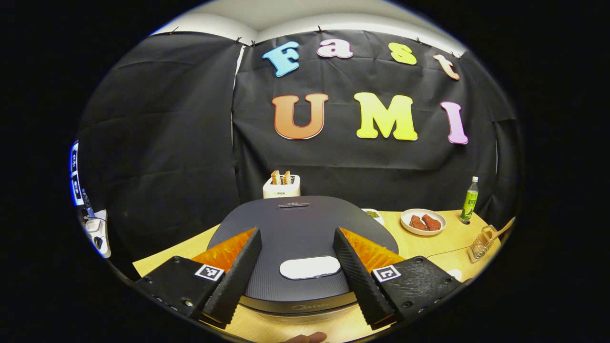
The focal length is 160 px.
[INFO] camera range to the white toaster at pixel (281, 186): 52.9 centimetres
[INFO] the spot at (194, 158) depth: 71.9 centimetres
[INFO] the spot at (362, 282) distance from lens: 6.6 centimetres
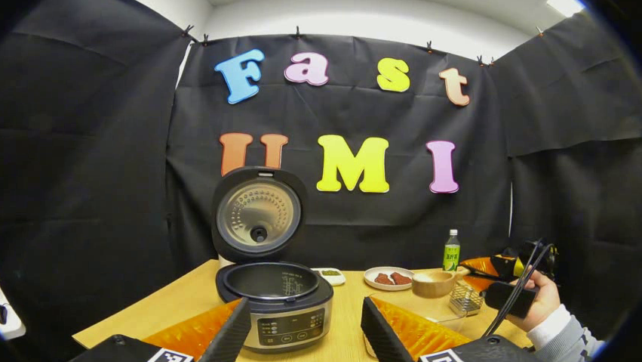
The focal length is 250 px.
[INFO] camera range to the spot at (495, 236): 93.7 centimetres
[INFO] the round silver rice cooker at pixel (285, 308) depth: 35.2 centimetres
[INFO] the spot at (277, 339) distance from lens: 34.2 centimetres
